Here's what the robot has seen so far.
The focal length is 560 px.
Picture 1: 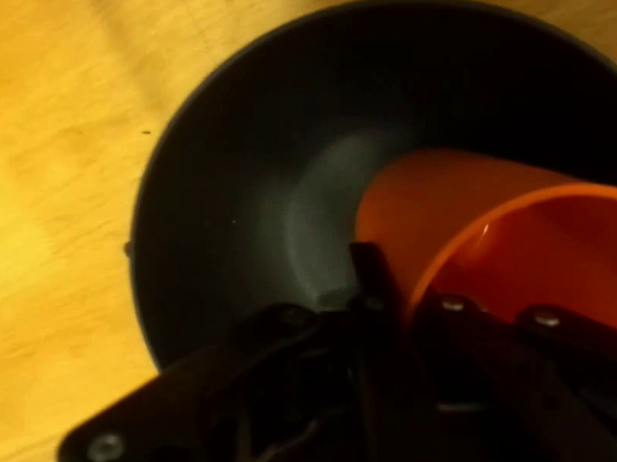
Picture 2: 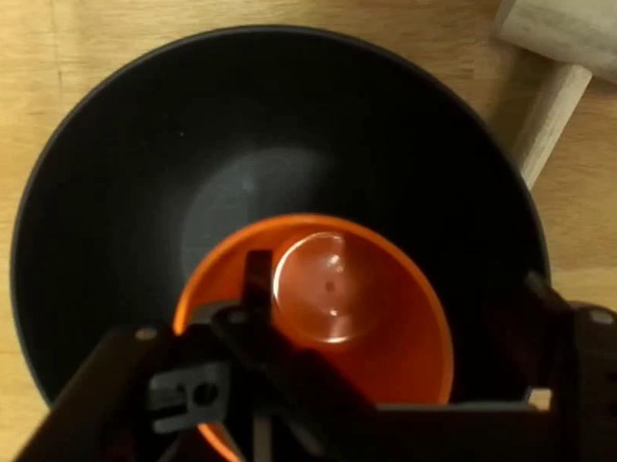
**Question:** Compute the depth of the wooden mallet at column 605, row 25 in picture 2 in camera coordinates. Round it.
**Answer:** 19 cm

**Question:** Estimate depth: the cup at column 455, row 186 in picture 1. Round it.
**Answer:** 16 cm

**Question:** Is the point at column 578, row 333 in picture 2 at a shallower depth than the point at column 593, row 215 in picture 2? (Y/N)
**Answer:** Y

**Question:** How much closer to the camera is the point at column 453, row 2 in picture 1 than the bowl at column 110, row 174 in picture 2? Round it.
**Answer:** 6 cm

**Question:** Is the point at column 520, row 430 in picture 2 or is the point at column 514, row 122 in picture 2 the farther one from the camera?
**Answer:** the point at column 514, row 122 in picture 2

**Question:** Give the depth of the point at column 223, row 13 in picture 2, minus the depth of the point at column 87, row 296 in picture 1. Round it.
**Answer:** -5 cm

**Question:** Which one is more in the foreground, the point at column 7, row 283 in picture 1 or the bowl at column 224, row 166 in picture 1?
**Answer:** the bowl at column 224, row 166 in picture 1

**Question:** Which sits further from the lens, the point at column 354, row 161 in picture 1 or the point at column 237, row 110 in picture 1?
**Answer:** the point at column 354, row 161 in picture 1

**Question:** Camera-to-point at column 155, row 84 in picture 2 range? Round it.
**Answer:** 18 cm

